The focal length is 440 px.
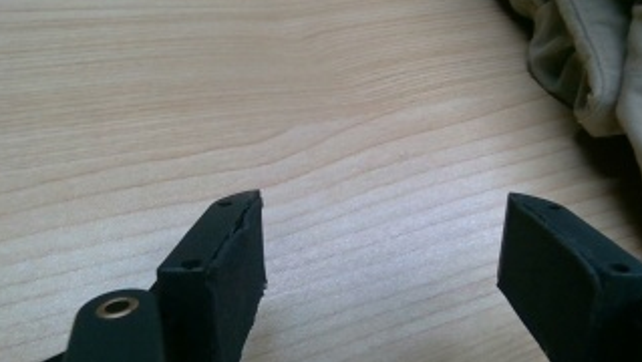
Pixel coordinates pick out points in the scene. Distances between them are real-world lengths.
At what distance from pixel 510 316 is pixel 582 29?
103 millimetres

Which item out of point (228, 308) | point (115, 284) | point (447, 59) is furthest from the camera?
point (447, 59)

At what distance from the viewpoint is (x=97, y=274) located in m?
0.119

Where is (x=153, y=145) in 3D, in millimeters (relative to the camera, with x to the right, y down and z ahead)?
(-55, -11, 147)

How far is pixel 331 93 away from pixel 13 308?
11.9cm

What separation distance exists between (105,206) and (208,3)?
4.21 inches

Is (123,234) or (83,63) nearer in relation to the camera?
(123,234)

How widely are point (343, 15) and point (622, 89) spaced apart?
0.115m

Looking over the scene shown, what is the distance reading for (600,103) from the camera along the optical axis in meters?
0.139

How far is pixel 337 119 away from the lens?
16.0cm

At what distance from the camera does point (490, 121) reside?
0.543ft

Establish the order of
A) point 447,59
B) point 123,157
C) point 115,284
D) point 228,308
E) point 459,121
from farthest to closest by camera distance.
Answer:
1. point 447,59
2. point 459,121
3. point 123,157
4. point 115,284
5. point 228,308

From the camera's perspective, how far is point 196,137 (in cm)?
15.0

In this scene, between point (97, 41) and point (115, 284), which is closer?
point (115, 284)

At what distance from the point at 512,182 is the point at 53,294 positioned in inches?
5.64

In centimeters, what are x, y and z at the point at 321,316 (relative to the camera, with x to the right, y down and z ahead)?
(0.0, 3.7, 11.7)

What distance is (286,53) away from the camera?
17.9 centimetres

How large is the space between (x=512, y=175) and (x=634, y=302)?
91 mm

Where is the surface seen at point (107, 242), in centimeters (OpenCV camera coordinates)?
(-6.0, 1.7, 12.5)

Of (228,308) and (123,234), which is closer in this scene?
(228,308)

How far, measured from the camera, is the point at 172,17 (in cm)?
18.7

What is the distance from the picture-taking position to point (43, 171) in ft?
0.451

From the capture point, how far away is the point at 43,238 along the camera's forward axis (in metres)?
0.124
